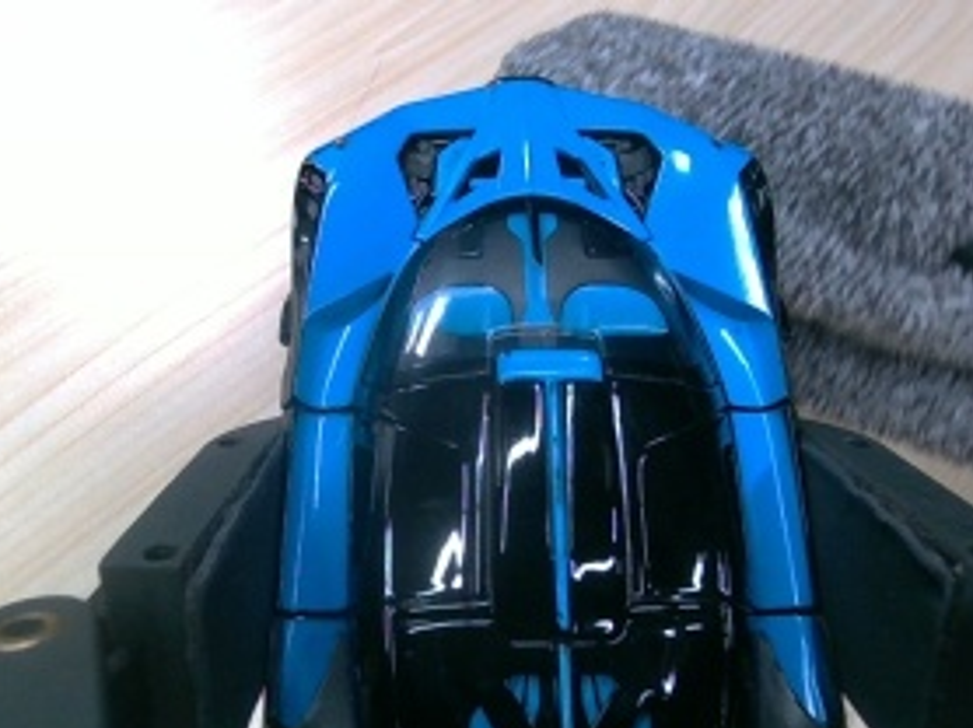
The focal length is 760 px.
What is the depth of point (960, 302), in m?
0.149
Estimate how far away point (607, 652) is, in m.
0.067
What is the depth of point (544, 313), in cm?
8.7
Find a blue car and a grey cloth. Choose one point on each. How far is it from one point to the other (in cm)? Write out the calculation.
Blue car: at (551, 677), depth ~ 6.6 cm
Grey cloth: at (953, 369), depth ~ 15.7 cm
Difference across the image ~ 10.0 cm
Depth difference = 15.7 - 6.6 = 9.1 cm
Total distance = sqrt(difference across the image**2 + depth difference**2) = sqrt(10.0**2 + 9.1**2) = 13.5 cm
